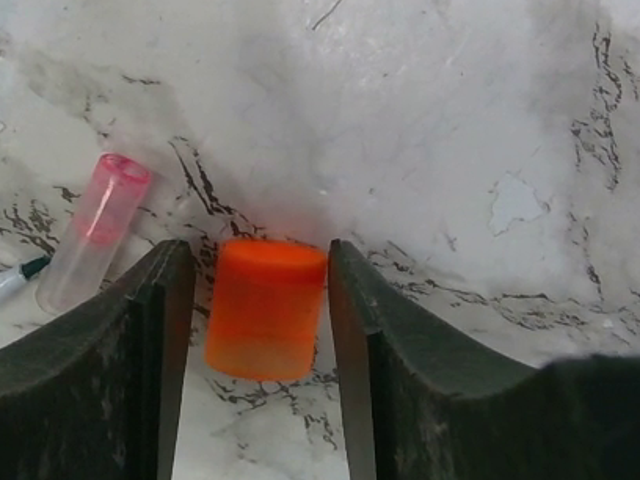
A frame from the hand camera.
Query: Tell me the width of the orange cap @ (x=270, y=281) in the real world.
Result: approx. 2.6 cm
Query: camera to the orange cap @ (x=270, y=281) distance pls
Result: approx. 14.4 cm
